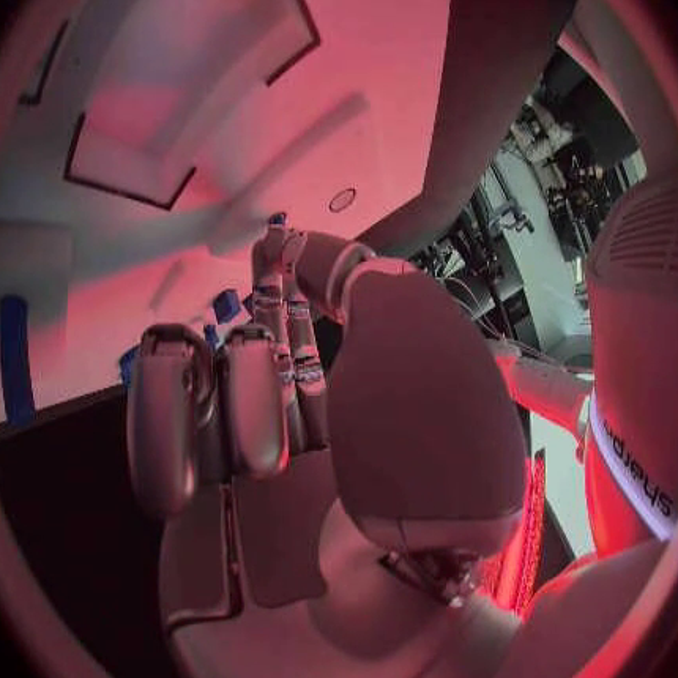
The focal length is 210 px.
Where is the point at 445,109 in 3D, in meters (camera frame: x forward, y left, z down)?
(0.103, -0.075, -0.127)

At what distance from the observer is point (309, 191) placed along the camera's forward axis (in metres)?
0.119

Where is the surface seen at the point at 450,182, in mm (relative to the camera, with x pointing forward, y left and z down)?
(231, -149, -166)

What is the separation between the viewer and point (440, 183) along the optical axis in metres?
0.222

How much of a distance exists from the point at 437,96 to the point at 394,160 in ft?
0.167

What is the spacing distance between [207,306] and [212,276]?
4.6 centimetres

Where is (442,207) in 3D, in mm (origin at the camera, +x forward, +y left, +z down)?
(319, -182, -183)

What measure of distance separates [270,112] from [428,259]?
1.480 meters

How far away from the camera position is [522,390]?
370 mm

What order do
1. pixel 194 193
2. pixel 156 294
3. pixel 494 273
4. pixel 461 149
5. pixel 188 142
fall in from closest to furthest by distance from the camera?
pixel 188 142
pixel 194 193
pixel 156 294
pixel 461 149
pixel 494 273

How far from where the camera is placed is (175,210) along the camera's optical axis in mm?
74

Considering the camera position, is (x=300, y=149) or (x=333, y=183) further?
(x=333, y=183)

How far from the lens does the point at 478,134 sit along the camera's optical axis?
0.147 metres

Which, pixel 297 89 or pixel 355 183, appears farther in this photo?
pixel 355 183

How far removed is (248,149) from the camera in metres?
0.071

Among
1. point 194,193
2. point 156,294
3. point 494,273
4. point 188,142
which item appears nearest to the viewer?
point 188,142

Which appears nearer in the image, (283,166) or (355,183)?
(283,166)

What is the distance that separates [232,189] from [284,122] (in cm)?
3.7

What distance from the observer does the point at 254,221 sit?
0.376 feet

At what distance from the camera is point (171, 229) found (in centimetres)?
8.1

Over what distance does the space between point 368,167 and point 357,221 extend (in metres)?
0.069

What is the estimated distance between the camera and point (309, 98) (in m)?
0.064

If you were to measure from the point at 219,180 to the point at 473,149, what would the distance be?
0.252 meters
